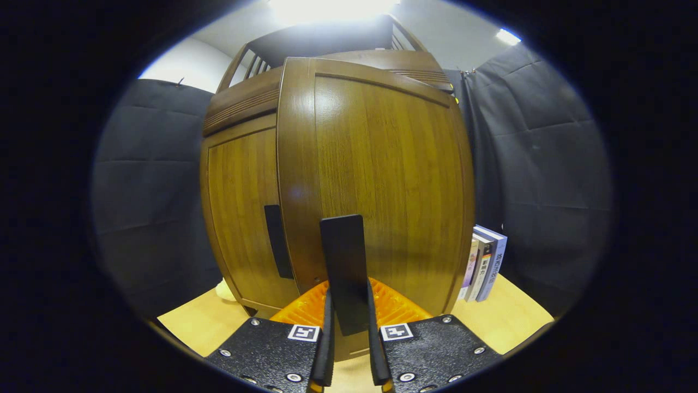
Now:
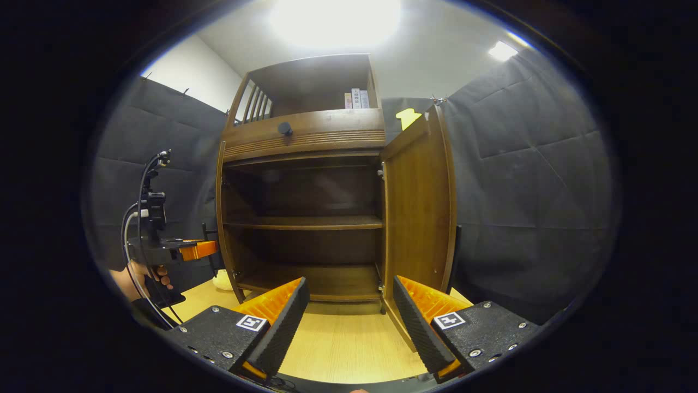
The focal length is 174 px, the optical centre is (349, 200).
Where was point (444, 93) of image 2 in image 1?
[470, 65]
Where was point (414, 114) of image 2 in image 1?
hidden
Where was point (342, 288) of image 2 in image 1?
hidden
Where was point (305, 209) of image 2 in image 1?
hidden
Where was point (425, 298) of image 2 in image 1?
on the gripper
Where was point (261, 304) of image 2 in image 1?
on the gripper
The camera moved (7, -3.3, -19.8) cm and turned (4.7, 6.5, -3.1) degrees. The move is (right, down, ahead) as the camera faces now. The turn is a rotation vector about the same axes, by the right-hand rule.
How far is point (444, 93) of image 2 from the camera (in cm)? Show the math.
In image 1: (470, 65)
Lens distortion: too large to triangulate
Estimated depth ≈ 109.5 cm
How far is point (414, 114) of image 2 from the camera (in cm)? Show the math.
In image 1: hidden, so can't triangulate
Estimated depth ≈ 112.3 cm
